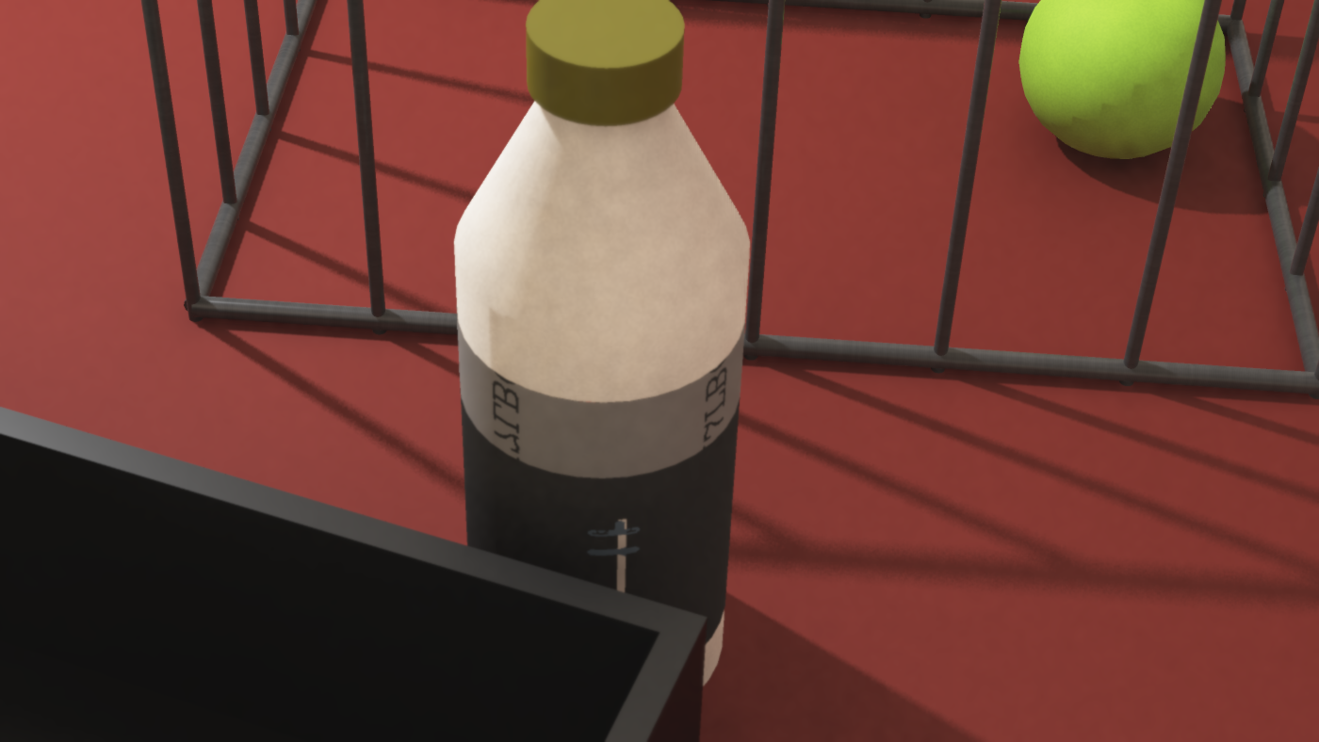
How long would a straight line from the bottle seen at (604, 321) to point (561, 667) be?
0.073 m

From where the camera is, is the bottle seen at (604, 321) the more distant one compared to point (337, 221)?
no

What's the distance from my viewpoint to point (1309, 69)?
0.631 m

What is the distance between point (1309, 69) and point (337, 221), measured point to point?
0.289 m

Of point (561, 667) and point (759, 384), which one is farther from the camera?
point (759, 384)

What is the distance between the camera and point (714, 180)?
0.433 m

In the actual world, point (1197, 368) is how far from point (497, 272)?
0.244 m

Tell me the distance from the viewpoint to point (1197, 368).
0.590 m

